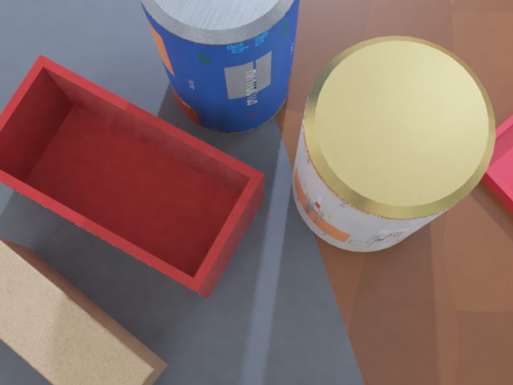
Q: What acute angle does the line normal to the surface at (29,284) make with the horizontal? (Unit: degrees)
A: approximately 90°
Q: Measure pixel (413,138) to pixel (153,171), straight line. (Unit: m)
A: approximately 0.157 m
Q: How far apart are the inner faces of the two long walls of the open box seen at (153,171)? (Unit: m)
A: approximately 0.052 m
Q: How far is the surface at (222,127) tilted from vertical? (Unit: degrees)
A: approximately 0°
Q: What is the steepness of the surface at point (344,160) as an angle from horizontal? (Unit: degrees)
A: approximately 0°
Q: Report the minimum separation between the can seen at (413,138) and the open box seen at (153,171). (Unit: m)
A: approximately 0.016 m
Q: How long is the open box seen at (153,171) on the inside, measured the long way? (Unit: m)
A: approximately 0.113 m
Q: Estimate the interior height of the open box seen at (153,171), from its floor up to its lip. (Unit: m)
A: approximately 0.053 m
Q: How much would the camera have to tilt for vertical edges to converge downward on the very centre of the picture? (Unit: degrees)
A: approximately 12°
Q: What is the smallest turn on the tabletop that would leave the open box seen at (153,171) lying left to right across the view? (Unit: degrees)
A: approximately 29°
